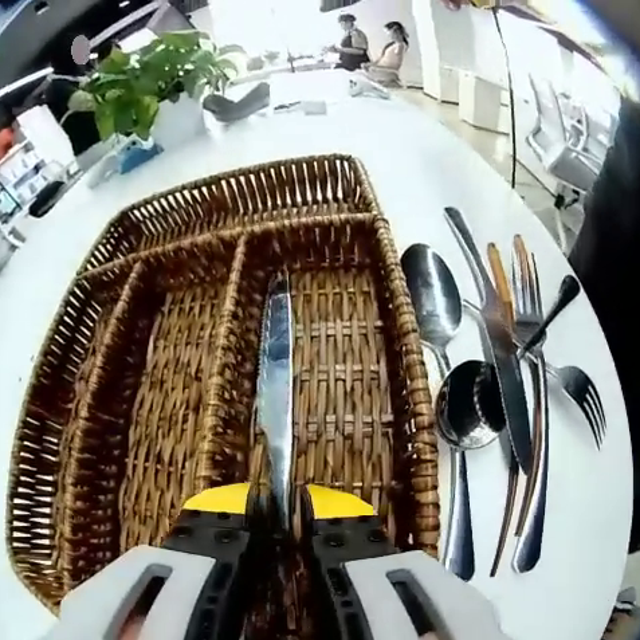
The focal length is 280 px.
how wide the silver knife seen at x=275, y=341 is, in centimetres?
Approx. 1.8 centimetres

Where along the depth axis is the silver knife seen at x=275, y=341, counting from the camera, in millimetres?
Approx. 159 millimetres

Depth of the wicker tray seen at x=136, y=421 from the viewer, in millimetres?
Approx. 164 millimetres

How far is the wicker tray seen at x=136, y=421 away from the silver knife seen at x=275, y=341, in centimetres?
Approx. 10.6 centimetres

